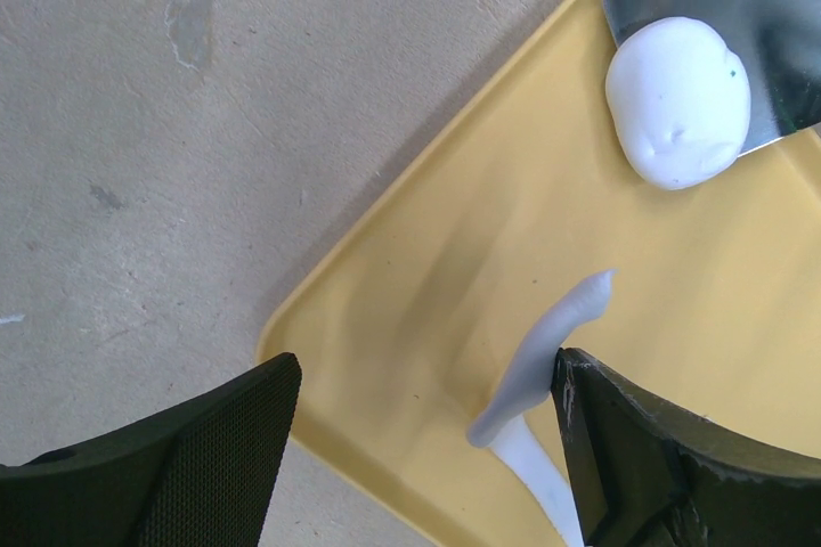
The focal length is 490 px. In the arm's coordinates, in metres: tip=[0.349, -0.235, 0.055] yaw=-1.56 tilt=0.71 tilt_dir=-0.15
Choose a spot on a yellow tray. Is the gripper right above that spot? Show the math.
Yellow tray: at (767, 324)
Where the gripper would land: (421, 325)
Gap right in the picture: about 0.154 m
Gap up in the picture: about -0.005 m
Picture right, in the arm's axes = (cos(yaw), sin(yaw)) = (cos(-1.56), sin(-1.56)) = (0.011, -1.000)
Picture up, in the arm's axes = (-sin(yaw), cos(yaw)) = (1.000, 0.011)
Move = gap right * picture right + gap up * picture up = 0.154 * (0.011, -1.000) + (-0.005) * (1.000, 0.011) = (-0.003, -0.154) m
Target = tip + move = (0.349, -0.235) + (-0.003, -0.154) = (0.346, -0.389) m
Length of the move = sqrt((-0.003)^2 + (-0.154)^2) = 0.154 m
Lined up (within 0.02 m)? 0.154 >= 0.02, so no
